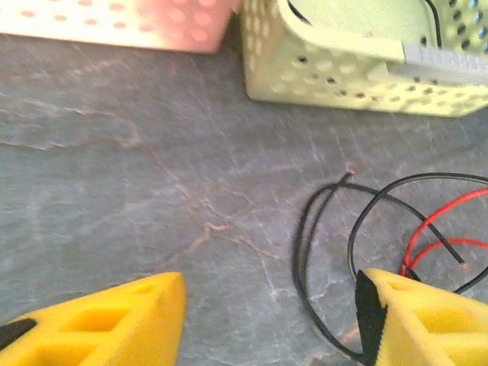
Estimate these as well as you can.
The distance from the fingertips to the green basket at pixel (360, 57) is 12.3cm.
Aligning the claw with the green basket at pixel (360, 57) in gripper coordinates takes 4.5cm to the right and 4.8cm up.
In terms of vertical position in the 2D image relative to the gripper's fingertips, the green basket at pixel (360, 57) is further up.
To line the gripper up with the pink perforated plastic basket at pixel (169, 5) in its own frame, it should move 5.3cm to the left and 7.2cm up.
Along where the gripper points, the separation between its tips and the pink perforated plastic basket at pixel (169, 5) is 11.9cm.
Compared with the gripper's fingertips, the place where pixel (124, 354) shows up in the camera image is lower.
